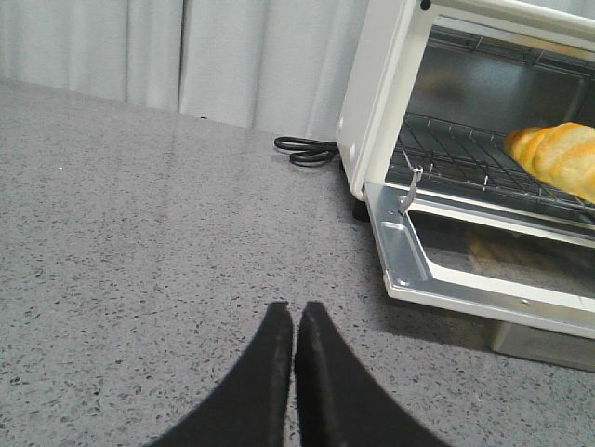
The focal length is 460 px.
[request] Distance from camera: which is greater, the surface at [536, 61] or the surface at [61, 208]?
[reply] surface at [536, 61]
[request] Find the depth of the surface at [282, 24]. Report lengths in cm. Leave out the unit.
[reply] 62.6
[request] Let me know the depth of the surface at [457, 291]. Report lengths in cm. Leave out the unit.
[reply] 26.9
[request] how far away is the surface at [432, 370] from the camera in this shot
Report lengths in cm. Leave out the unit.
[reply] 25.6
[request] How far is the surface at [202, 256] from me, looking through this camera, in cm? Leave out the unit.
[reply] 31.3
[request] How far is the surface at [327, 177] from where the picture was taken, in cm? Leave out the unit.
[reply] 53.0
